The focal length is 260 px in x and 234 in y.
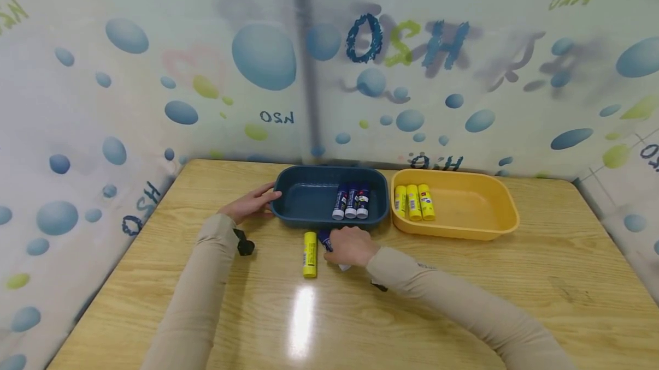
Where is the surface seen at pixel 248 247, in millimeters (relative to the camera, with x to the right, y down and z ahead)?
(-155, 135, 498)

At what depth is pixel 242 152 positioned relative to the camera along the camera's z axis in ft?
2.280

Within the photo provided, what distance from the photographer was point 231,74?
511 mm

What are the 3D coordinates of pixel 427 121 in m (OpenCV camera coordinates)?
(0.217, -0.155, 0.573)

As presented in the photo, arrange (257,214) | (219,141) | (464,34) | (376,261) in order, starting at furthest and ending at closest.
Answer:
(219,141) > (257,214) > (464,34) > (376,261)

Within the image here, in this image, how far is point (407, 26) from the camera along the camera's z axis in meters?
0.433

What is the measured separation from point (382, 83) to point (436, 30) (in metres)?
0.129

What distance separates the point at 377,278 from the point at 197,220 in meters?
0.435

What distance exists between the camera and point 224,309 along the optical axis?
0.455 meters

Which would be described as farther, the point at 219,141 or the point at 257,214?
the point at 219,141

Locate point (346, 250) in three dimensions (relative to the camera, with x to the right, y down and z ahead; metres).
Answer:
(0.028, 0.119, 0.421)

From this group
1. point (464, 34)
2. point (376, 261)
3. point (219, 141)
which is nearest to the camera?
point (376, 261)

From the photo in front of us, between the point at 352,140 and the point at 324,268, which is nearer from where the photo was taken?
the point at 324,268

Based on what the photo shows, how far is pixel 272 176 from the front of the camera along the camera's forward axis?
0.680 metres

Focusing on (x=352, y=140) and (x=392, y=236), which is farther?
(x=352, y=140)

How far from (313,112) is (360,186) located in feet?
0.707

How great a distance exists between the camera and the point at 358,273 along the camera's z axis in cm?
49.5

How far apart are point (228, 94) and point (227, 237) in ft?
1.093

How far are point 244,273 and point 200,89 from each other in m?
0.430

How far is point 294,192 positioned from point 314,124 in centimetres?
18.2

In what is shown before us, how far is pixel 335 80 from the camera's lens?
52.1 centimetres

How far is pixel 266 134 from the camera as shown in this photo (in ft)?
2.081

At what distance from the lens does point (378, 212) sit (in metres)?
0.577
